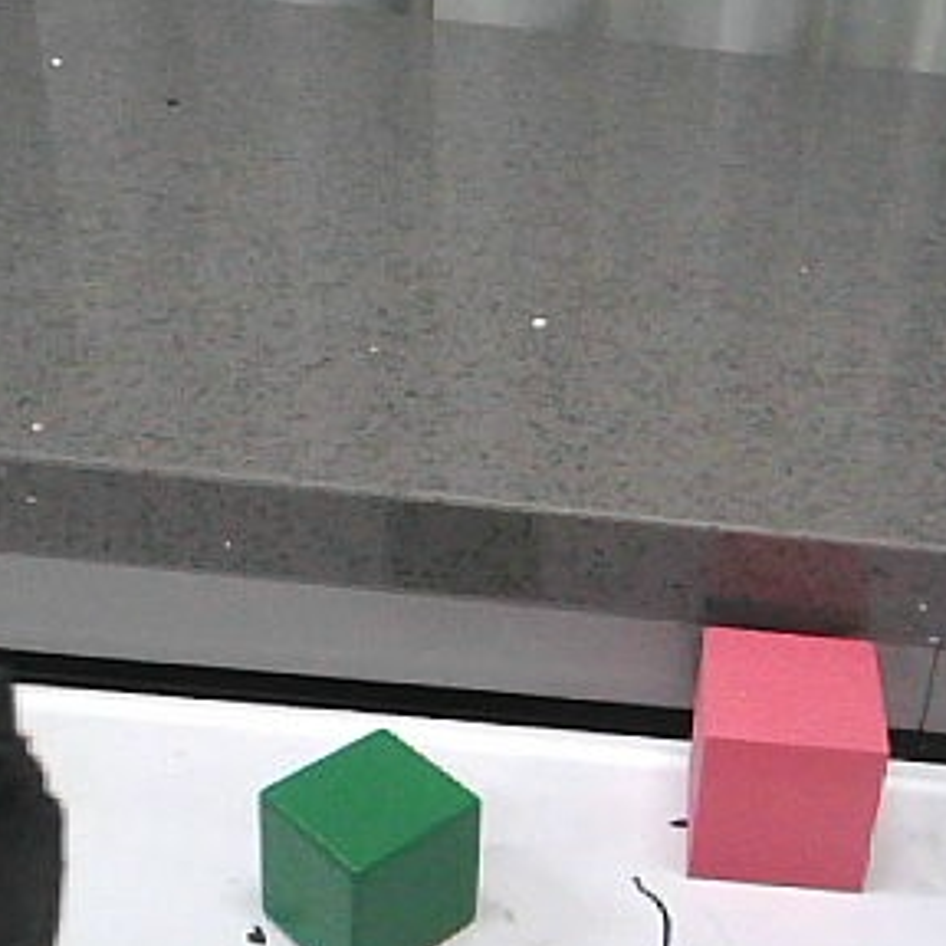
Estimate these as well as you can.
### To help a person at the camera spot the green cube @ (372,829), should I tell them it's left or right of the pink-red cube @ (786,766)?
left

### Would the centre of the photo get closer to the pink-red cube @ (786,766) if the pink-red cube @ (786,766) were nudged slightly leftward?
yes

